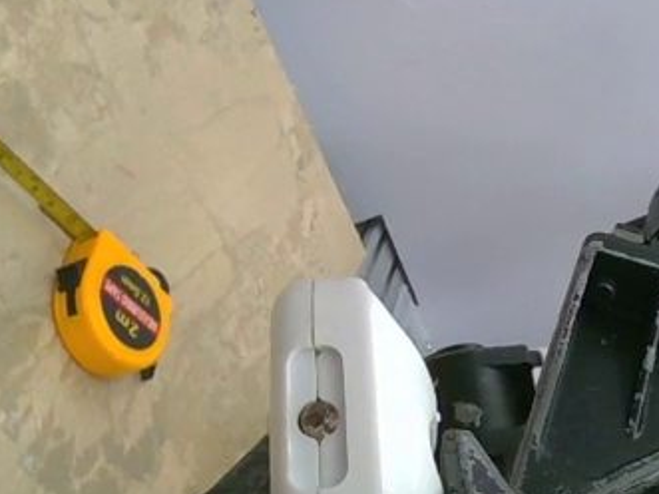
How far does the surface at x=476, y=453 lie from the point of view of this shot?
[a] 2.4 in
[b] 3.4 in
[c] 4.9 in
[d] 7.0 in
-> c
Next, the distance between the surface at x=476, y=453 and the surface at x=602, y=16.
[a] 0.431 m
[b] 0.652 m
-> b
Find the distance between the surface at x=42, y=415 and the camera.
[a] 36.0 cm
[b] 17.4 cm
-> a
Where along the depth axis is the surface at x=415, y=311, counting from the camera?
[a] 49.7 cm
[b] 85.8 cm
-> b
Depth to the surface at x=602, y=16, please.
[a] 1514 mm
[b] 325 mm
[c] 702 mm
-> c
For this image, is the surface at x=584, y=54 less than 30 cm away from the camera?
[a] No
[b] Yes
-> a
